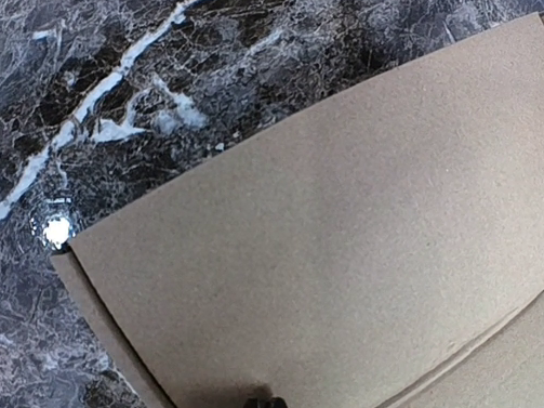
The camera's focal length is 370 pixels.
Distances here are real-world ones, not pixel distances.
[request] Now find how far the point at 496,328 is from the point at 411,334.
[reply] 3.5 cm or so.
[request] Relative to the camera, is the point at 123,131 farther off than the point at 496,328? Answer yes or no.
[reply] yes
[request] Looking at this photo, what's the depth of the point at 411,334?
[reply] 9.7 cm from the camera.
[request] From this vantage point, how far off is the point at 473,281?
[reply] Close to 10.0 cm.
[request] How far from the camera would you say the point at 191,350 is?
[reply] The depth is 8.7 cm.
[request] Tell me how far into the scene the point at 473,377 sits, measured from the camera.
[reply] Somewhere near 10.0 cm.
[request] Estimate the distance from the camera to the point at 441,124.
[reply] 9.6 cm, roughly.
